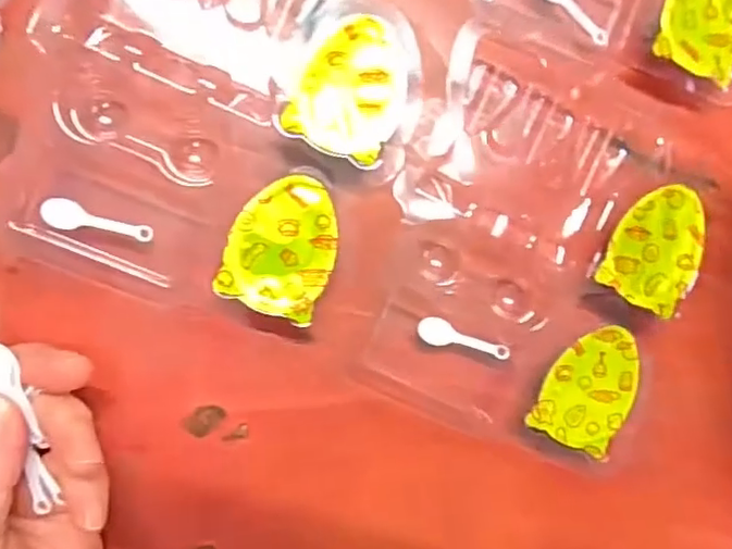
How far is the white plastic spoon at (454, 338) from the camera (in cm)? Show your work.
Edge pixels: (416, 329), (508, 348)
Physical size across the line of sight ≈ 3.8 cm
Apparent size = √((508 - 416)² + (348 - 329)²) = 94 px
Focal length ≈ 630 px
Distance from the camera = focal length · physical size / apparent size = 630 · 3.8 / 94 = 25.5 cm
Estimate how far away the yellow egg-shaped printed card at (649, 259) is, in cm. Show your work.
Edge pixels: (689, 187), (629, 305)
Physical size across the line of sight ≈ 5.5 cm
Apparent size = √((689 - 629)² + (305 - 187)²) = 132 px
Distance from the camera = focal length · physical size / apparent size = 630 · 5.5 / 132 = 26.2 cm
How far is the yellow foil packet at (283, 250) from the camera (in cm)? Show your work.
Edge pixels: (312, 176), (254, 312)
Physical size across the line of sight ≈ 5.7 cm
Apparent size = √((312 - 254)² + (312 - 176)²) = 148 px
Distance from the camera = focal length · physical size / apparent size = 630 · 5.7 / 148 = 24.3 cm
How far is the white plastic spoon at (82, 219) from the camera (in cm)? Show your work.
Edge pixels: (39, 211), (152, 228)
Physical size across the line of sight ≈ 4.2 cm
Apparent size = √((152 - 39)² + (228 - 211)²) = 114 px
Distance from the camera = focal length · physical size / apparent size = 630 · 4.2 / 114 = 23.2 cm
